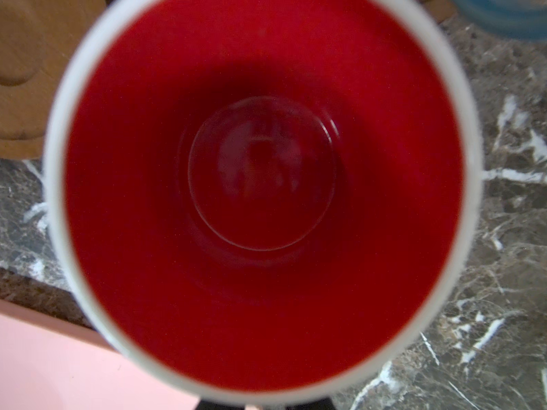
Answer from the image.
Find the distance between the spot at x=509, y=318 and the camera. (Unit: inches) A rough figure will do. Use a full sentence. The spot at x=509, y=318 sits 6 inches from the camera.
Let me check the distance from the spot at x=223, y=122 to the spot at x=173, y=295. (Unit: inches) A rough figure will do. Use a full sentence. distance from the spot at x=223, y=122 to the spot at x=173, y=295 is roughly 3 inches
At what distance from the camera does the spot at x=173, y=295 appear, in inches? A rough figure will do. Use a full sentence. The range from the camera to the spot at x=173, y=295 is 3 inches.
Q: distance between the spot at x=511, y=191 and the spot at x=451, y=248, in inches? A rough figure will do. Use a full sentence. Going straight from the spot at x=511, y=191 to the spot at x=451, y=248 covers 5 inches.
